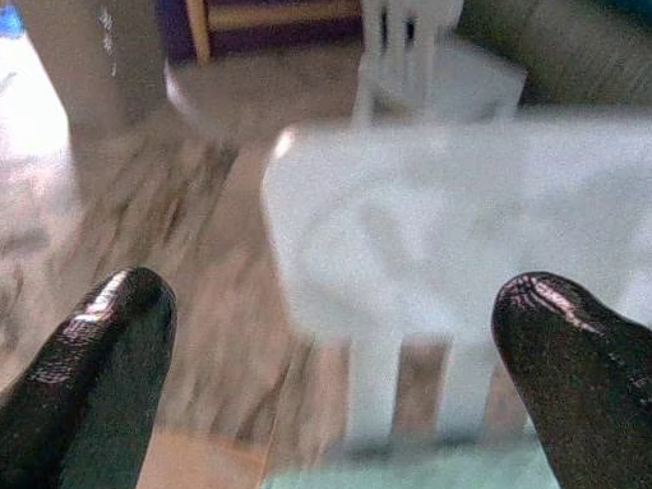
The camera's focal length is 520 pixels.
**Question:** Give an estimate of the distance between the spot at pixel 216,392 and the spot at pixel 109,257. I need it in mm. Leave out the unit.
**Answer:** 449

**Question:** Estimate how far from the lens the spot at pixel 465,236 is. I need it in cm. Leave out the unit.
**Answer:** 40.2

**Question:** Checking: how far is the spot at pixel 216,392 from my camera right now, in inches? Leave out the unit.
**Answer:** 37.1

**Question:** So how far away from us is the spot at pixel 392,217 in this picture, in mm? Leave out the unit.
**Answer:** 389

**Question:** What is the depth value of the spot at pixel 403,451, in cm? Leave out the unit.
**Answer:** 50.9

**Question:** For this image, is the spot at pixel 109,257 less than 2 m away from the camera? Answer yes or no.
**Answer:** yes

